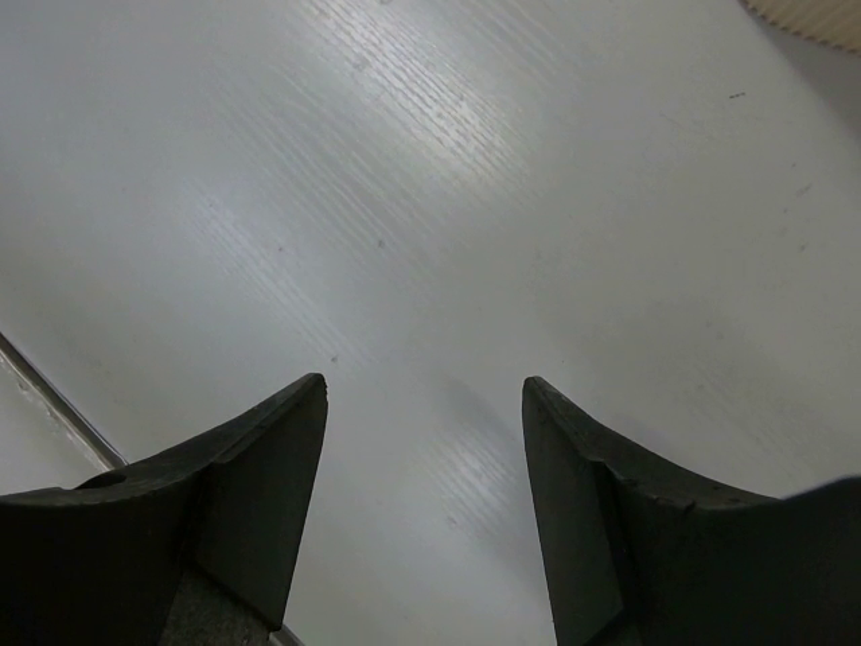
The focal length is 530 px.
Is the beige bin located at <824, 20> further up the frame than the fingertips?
yes
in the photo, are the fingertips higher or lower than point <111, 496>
higher
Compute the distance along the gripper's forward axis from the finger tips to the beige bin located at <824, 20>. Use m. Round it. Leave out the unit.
0.12
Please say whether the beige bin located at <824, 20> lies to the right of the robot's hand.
yes
